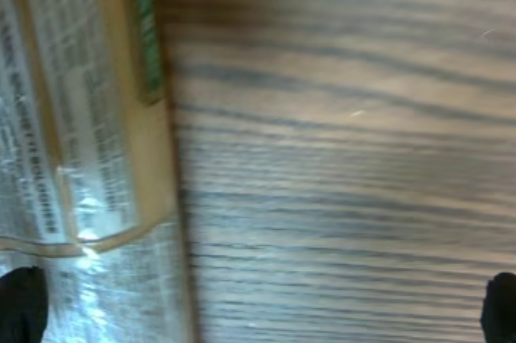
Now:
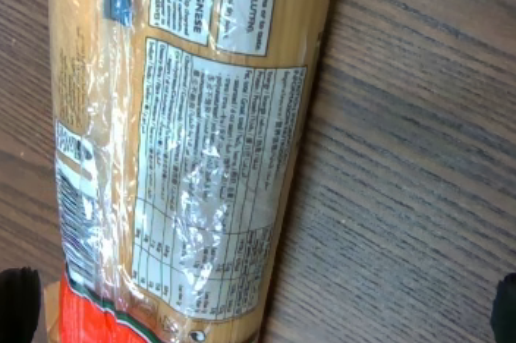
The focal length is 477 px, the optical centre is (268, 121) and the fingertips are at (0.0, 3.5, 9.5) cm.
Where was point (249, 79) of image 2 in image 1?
[128, 255]
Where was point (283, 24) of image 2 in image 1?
[142, 185]
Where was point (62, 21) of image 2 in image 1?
out of view
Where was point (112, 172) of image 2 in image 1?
out of view
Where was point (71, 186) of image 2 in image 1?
out of view
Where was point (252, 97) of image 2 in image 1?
[136, 270]
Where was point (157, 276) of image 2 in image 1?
out of view
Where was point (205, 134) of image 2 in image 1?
[96, 330]
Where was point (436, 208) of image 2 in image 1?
[331, 275]
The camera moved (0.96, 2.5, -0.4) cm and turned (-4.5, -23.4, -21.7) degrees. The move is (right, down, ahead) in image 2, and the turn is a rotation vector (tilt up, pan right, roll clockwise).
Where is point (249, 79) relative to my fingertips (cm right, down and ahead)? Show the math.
In image 1: (128, 255)
Lens distortion: small
With the camera's turn undone = (128, 255) rotated by (4.5, 23.4, 21.7) degrees = (293, 189)
Shift in y = 189 - 79 = 110 px
Pixels from centre = 189 - 121 = 68 px
Depth = (focal length * move down - pixels from centre * move ahead) / shift = (477 * 2.5 - 68 * (-0.4)) / 110 = (1192.5 - (-27.2)) / 110 = 1219.7 / 110 = 11.1 cm
Right of the camera = (x - centre x) * depth / focal length = (249 - 268) * 11.1 / 477 = -0.4 cm
Down from the camera = (y - centre y) * depth / focal length = (79 - 121) * 11.1 / 477 = -1.0 cm
From the fingertips = (right, down, depth) - fingertips = (-0.4, -1.0, 11.1) - (0.0, 3.5, 9.5) = (-0.4, -4.5, 1.6) cm
Is that point where the fingertips would close? no
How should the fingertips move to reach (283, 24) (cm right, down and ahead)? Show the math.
In image 1: (142, 185)
Lens distortion: small
With the camera's turn undone = (142, 185) rotated by (4.5, 23.4, 21.7) degrees = (329, 133)
Shift in y = 133 - 24 = 109 px
Pixels from centre = 133 - 121 = 12 px
Depth = (focal length * move down - pixels from centre * move ahead) / shift = (477 * 2.5 - 12 * (-0.4)) / 109 = (1192.5 - (-4.8)) / 109 = 1197.3 / 109 = 11.0 cm
Right of the camera = (x - centre x) * depth / focal length = (283 - 268) * 11.0 / 477 = 0.3 cm
Down from the camera = (y - centre y) * depth / focal length = (24 - 121) * 11.0 / 477 = -2.2 cm
From the fingertips = (right, down, depth) - fingertips = (0.3, -2.2, 11.0) - (0.0, 3.5, 9.5) = (0.3, -5.7, 1.5) cm
Is that point where the fingertips would close? no
